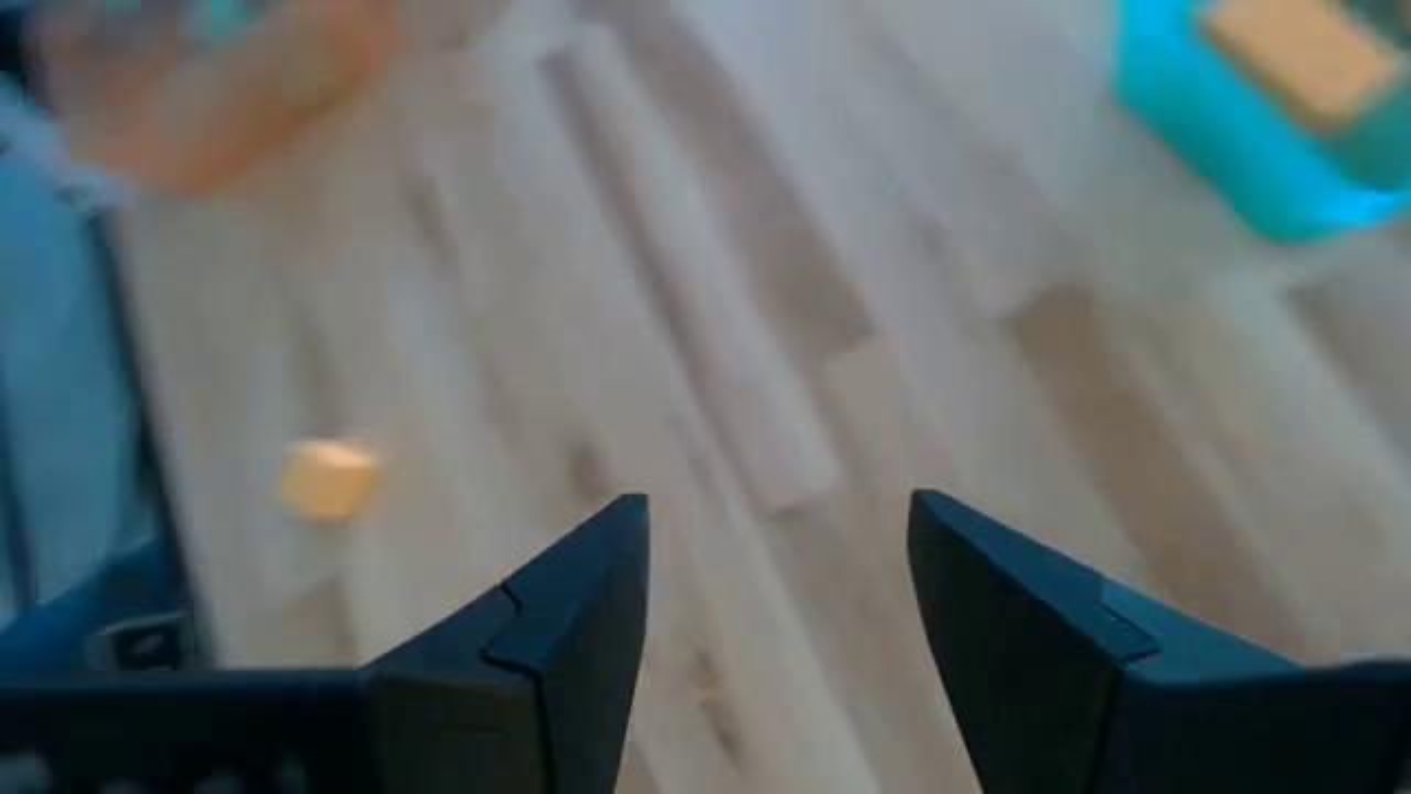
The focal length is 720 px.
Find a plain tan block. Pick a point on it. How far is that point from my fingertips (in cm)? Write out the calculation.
Where the fingertips would meet: pixel (789, 520), depth ~ 10.9 cm
Plain tan block: pixel (331, 470), depth ~ 36.5 cm
Ahead = object depth - fingertip depth = 36.5 - 10.9 = 25.6 cm
Right of the fingertips ~ -21.0 cm
Down from the fingertips ~ 1.9 cm
Straight-line distance = sqrt(ahead**2 + right**2 + down**2) = sqrt(25.6**2 + (-21.0)**2 + 1.9**2) = 33.2 cm
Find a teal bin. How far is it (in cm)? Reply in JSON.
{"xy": [1310, 188], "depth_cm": 22.3}
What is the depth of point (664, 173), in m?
0.352
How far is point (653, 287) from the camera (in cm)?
34.5
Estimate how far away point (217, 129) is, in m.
0.416
